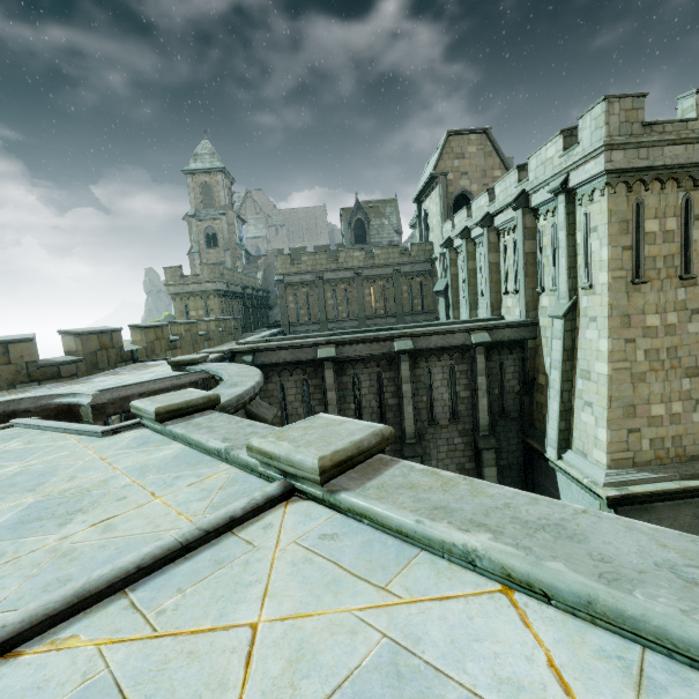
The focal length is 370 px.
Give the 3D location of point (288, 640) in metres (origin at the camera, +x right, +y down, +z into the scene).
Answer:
(-0.28, 1.32, 1.68)

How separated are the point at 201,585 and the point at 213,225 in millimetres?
55057

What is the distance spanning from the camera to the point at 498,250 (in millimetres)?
19003

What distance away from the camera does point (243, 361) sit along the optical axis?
15.1 m

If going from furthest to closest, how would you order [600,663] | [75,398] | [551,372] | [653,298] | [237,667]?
1. [551,372]
2. [653,298]
3. [75,398]
4. [237,667]
5. [600,663]

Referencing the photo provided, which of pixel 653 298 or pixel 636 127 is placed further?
pixel 653 298

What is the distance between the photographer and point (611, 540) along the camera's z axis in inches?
74.0

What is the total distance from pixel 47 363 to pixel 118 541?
1126 cm

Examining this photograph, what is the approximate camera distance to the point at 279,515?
272 centimetres

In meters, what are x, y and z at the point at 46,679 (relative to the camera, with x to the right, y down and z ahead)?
(-1.31, 1.43, 1.61)

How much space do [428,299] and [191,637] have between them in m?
30.9

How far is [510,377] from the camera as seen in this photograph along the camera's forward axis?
53.2 feet

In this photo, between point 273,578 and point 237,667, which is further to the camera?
point 273,578

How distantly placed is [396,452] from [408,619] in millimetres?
15142

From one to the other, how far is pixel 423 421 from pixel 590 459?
6310 mm

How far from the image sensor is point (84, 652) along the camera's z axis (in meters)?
1.73

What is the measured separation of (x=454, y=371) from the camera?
16089 millimetres

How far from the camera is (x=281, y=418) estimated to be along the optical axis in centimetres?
1610

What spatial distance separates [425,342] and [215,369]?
29.3ft

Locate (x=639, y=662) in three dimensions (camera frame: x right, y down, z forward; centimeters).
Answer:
(113, 122, 142)

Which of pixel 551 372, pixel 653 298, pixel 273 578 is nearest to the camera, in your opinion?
pixel 273 578

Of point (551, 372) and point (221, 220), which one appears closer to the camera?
point (551, 372)

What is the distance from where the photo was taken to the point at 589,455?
12566 millimetres
